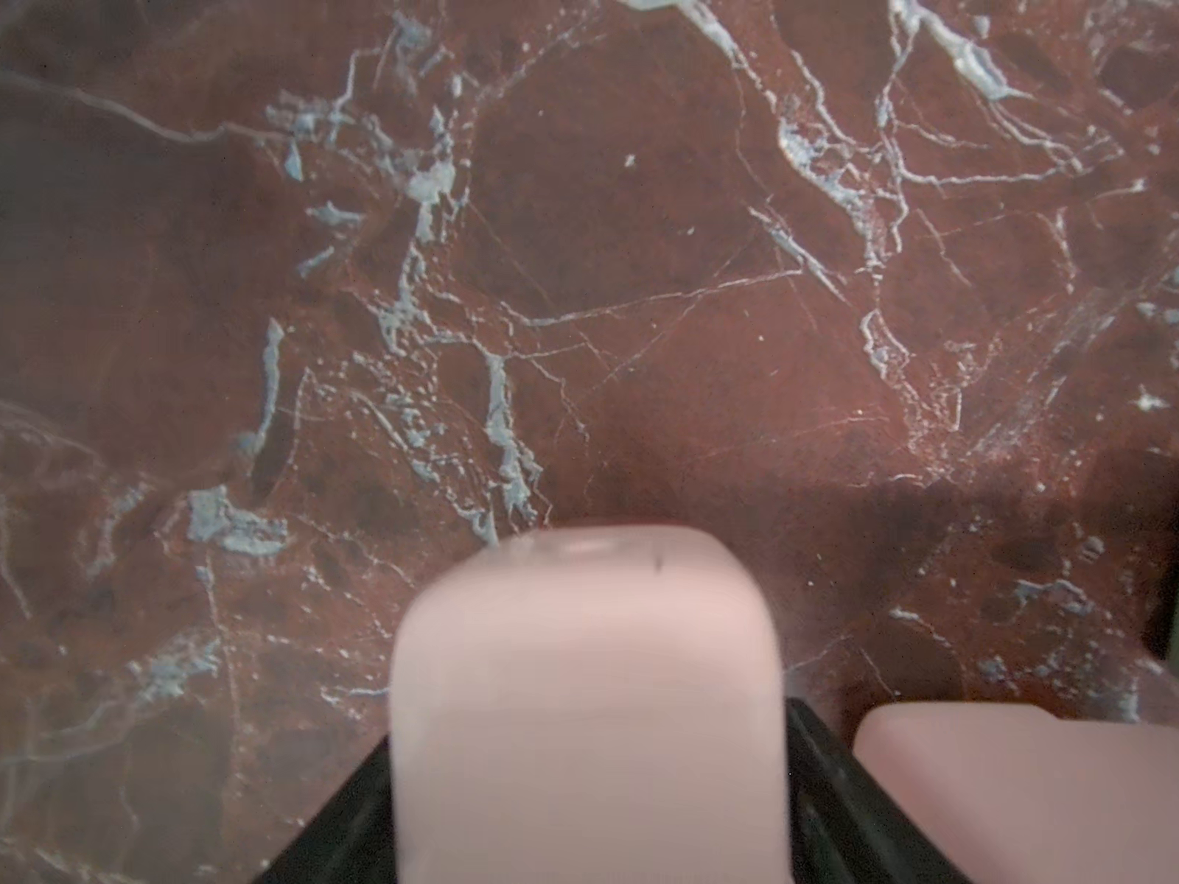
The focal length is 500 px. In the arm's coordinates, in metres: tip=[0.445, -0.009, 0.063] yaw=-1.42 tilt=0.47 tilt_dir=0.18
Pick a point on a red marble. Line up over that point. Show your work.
Red marble: at (853, 283)
Spot straight below the gripper: (608, 629)
Offset right in the image ≈ 0.067 m
Offset up in the image ≈ 0.089 m
Image right, in the arm's axes = (cos(yaw), sin(yaw)) = (cos(-1.42), sin(-1.42)) = (0.150, -0.989)
Image up, in the arm's axes = (-sin(yaw), cos(yaw)) = (0.989, 0.150)
Move = offset right × image right + offset up × image up = 0.067 × (0.150, -0.989) + 0.089 × (0.989, 0.150) = (0.098, -0.053) m
Goal = tip + move = (0.445, -0.009) + (0.098, -0.053) = (0.543, -0.062) m
Length of the move = √(0.098² + (-0.053)²) = 0.111 m
Lined up before the move (within 0.02 m)? 0.111 ≥ 0.02, so no
